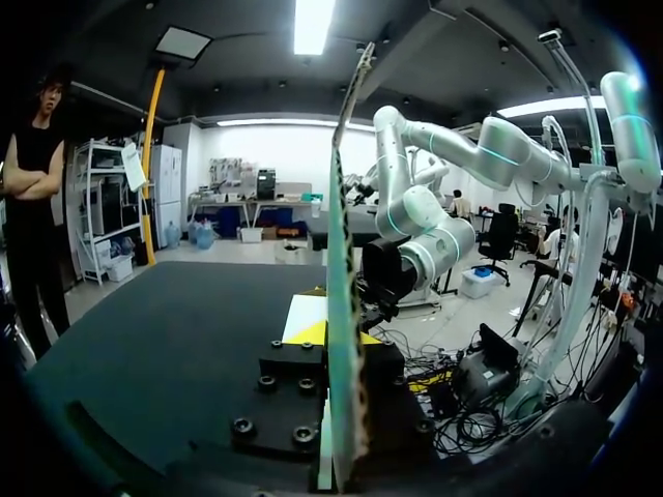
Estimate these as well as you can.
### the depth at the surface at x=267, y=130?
Looks like 4383 millimeters.

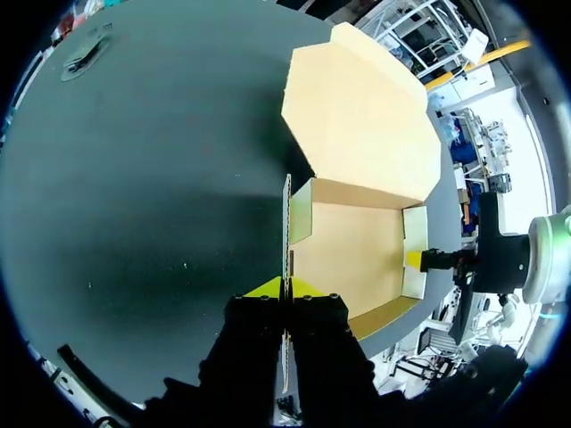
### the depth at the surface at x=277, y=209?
Looks like 163 millimeters.

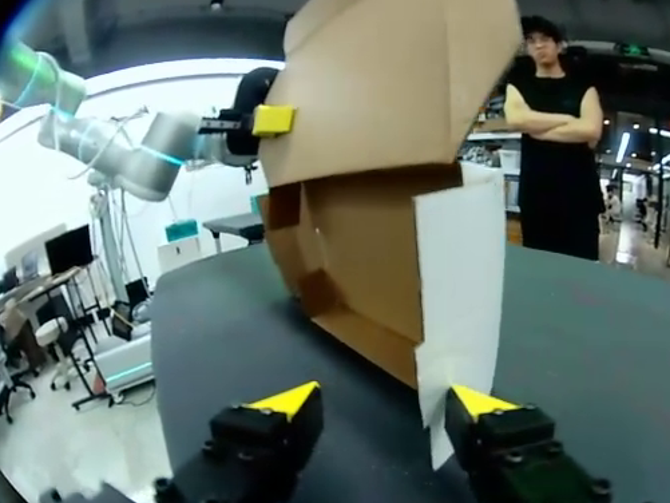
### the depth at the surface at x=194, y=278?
Looks like 502 millimeters.

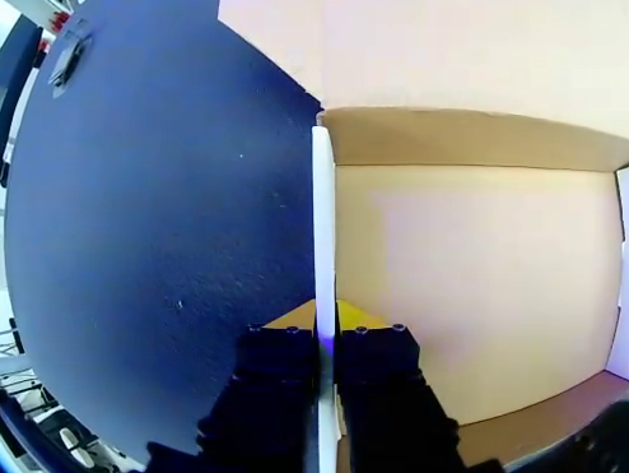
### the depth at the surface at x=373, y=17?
Looks like 61 millimeters.

